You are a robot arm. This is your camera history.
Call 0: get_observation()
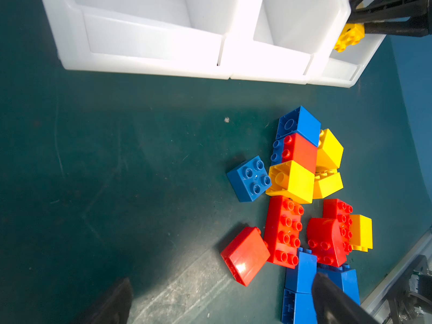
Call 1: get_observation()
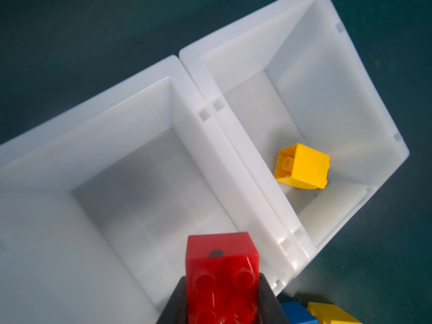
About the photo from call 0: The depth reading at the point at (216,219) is 167 mm.
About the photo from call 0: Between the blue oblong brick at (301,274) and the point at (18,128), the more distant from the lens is the blue oblong brick at (301,274).
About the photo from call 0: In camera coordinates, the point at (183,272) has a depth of 145 mm.
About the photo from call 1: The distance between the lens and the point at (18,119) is 154 mm.
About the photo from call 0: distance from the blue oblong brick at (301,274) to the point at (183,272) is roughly 129 mm
